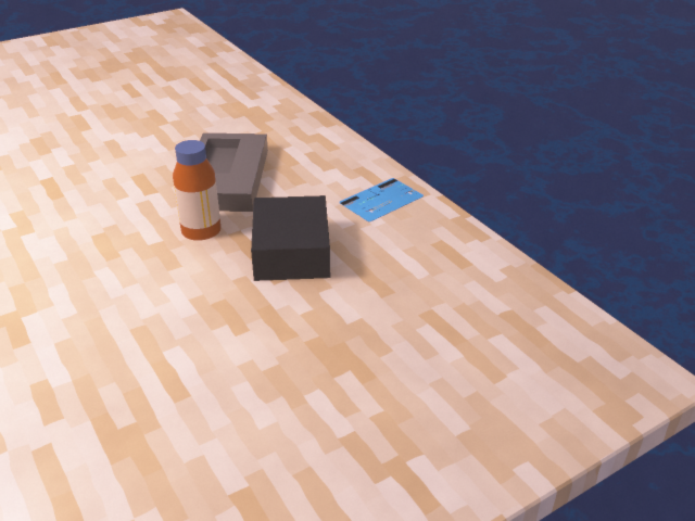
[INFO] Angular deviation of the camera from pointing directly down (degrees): 53°
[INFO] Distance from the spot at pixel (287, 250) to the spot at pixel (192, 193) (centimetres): 12.3 cm
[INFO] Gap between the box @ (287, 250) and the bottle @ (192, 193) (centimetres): 3.8 cm
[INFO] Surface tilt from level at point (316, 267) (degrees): 90°
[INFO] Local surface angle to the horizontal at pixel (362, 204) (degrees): 0°
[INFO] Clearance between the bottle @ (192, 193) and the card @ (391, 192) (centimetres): 13.8 cm
